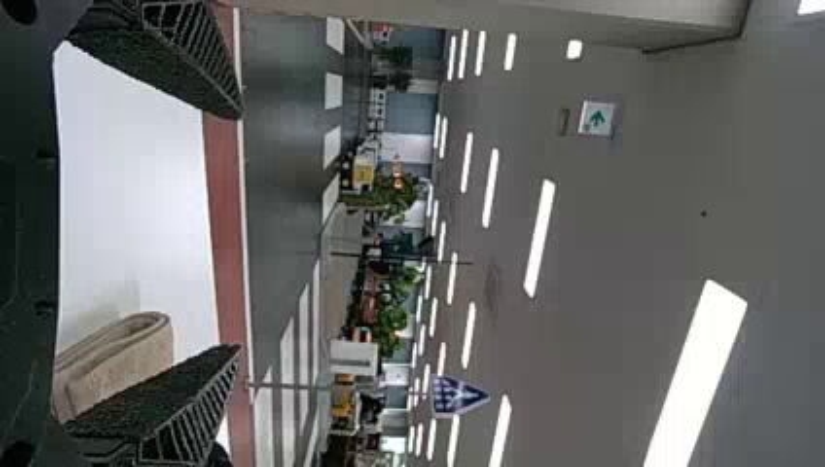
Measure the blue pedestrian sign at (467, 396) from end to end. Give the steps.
Physical span ≈ 50.2 cm
Edge pixels: (432, 396), (489, 396)
Span in pixels = 489 − 432 = 57 px
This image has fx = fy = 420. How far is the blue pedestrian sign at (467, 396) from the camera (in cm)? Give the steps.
Depth = focal length × physical span / span in pixels = 420 × 50.2 / 57 = 369.9 cm
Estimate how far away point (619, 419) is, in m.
2.86
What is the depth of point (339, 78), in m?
7.54
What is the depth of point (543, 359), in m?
4.26
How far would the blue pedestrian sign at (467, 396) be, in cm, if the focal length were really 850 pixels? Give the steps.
Depth = focal length × physical span / span in pixels = 850 × 50.2 / 57 = 748.6 cm
